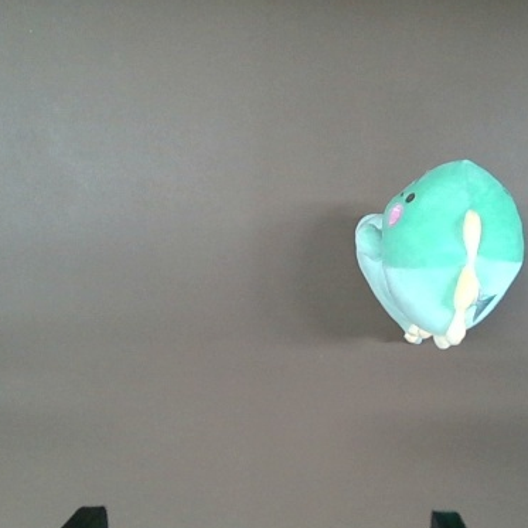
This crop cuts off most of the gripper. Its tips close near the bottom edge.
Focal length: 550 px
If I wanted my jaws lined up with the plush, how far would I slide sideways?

103 millimetres to the right

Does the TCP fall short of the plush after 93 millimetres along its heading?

yes

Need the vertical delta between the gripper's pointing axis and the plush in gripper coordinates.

80 millimetres up

